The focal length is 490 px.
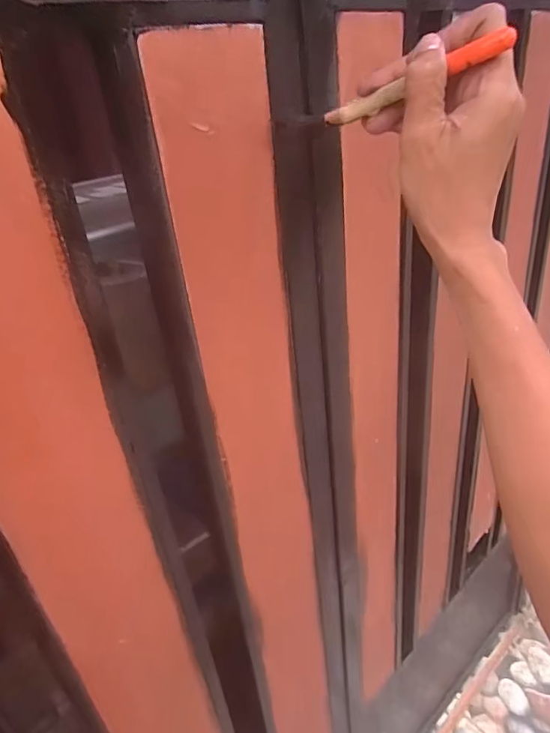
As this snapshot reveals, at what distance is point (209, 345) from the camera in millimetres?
392

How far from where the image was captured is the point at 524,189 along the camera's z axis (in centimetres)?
68.8

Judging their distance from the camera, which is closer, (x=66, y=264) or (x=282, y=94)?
(x=66, y=264)

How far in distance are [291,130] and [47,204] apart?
192 millimetres

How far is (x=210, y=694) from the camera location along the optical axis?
542mm

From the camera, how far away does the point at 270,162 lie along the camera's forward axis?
377 mm

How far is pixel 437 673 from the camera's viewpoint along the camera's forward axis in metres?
1.225

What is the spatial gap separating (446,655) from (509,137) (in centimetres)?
133.0

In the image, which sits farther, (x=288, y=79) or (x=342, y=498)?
(x=342, y=498)

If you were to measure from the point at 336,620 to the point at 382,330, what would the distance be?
0.416 m

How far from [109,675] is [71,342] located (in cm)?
33.3

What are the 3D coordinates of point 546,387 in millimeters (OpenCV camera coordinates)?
(155, 12, 282)

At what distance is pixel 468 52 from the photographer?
0.245m

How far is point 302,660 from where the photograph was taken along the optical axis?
26.00 inches

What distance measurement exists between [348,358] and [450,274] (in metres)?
0.236

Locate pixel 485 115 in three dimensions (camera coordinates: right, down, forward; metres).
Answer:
(0.106, -0.127, 0.249)

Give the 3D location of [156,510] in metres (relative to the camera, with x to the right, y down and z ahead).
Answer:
(-0.098, 0.119, 0.408)

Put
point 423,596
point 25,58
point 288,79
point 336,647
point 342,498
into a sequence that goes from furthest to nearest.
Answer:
1. point 423,596
2. point 336,647
3. point 342,498
4. point 288,79
5. point 25,58

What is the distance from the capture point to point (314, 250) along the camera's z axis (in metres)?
0.437

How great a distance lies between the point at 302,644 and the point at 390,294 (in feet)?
1.521

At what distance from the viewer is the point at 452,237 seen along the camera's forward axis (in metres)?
0.277

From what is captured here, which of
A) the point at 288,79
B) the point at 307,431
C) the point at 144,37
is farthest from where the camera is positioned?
the point at 307,431

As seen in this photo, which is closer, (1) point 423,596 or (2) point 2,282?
(2) point 2,282
